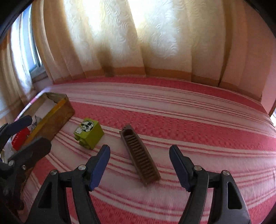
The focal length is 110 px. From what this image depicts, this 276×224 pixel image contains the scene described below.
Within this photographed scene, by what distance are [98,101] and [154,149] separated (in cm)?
17.5

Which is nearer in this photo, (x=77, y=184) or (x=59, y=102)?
(x=77, y=184)

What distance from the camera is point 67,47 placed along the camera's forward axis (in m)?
0.278

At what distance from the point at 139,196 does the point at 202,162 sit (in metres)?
0.093

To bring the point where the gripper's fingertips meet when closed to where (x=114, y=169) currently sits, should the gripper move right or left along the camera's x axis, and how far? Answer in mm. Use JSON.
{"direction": "left", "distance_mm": 33}

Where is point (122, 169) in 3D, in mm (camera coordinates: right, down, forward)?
(-22, 65, 123)

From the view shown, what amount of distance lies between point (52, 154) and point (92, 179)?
5.92 inches

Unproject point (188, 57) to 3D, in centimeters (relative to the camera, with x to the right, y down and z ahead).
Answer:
(14.2, -17.9, 24.8)

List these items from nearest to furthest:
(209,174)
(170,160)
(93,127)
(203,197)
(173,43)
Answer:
(203,197), (209,174), (170,160), (93,127), (173,43)

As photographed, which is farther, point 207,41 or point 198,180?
point 207,41

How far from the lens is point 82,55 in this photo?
0.303 metres

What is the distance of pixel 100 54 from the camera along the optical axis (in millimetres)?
319

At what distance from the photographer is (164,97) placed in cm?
22.9

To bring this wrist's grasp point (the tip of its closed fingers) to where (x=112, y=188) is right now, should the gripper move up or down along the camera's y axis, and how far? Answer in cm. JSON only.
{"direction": "down", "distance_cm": 4.8}

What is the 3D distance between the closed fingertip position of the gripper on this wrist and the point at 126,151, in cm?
2.5

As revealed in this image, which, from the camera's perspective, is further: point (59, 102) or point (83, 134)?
point (59, 102)

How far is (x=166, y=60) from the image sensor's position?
0.907 feet

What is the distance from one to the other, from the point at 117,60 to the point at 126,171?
0.332 meters

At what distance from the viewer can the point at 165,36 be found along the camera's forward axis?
22.0cm

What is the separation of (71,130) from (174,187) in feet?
0.661

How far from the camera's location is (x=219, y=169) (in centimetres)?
10.2

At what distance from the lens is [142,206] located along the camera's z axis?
87 mm

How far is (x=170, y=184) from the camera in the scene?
0.104 m

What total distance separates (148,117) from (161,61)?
20.6 cm

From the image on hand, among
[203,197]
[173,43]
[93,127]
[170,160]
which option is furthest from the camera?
[173,43]

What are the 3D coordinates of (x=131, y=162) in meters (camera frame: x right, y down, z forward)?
(-0.011, 0.057, 0.131)

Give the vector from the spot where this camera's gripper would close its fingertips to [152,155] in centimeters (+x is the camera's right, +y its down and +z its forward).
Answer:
(1.7, 1.3, 0.6)
